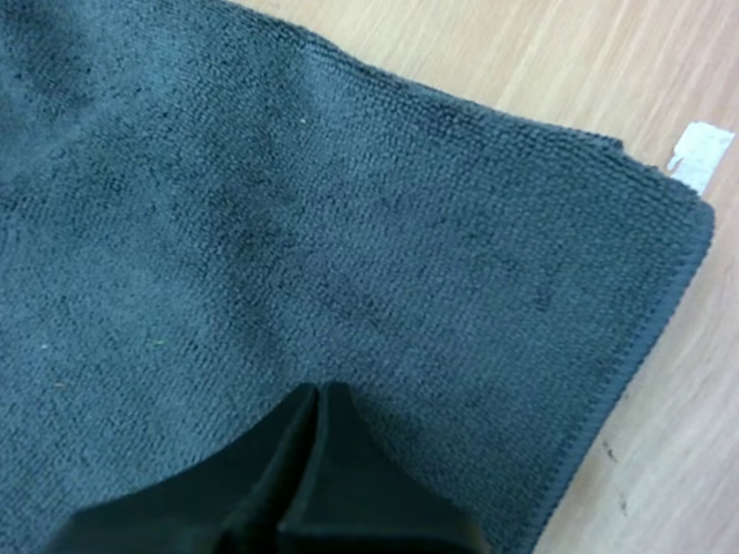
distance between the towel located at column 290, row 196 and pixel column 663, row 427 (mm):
120
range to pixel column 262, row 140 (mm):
135
